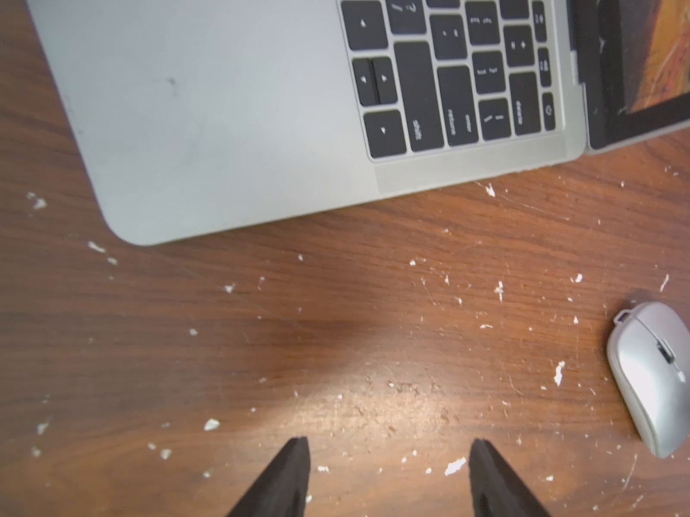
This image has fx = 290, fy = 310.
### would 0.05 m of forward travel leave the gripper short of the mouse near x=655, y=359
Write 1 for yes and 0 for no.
1

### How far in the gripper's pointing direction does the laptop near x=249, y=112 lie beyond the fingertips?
Looks like 6.6 cm.

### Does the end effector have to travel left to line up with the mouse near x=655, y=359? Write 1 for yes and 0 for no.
0

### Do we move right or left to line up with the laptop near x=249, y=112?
Left!

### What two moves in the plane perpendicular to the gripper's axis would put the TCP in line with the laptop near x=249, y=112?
Move 5.4 cm left and 8.9 cm up.

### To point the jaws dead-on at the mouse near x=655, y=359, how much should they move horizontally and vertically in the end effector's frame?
Shift 18.6 cm right and 5.2 cm down.

